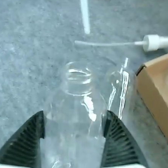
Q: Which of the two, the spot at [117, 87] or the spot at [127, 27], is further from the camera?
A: The spot at [127, 27]
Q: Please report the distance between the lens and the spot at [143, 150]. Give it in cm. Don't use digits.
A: Twenty centimetres
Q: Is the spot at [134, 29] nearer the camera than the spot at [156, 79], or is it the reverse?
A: The spot at [156, 79]
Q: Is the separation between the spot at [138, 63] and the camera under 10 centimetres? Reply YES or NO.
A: NO
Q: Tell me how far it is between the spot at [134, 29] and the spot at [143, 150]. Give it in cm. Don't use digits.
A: Eighteen centimetres
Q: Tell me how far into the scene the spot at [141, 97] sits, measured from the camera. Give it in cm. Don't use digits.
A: Twenty-two centimetres
